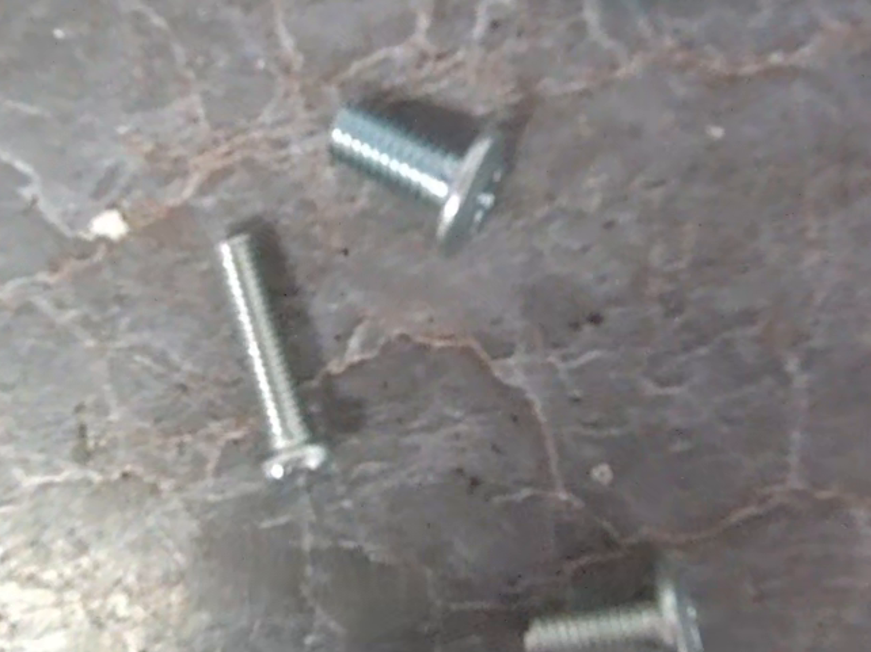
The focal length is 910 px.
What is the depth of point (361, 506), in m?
0.094
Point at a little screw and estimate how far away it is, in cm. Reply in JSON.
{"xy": [448, 175], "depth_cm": 8.2}
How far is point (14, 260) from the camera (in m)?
0.093
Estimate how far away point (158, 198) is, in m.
0.091
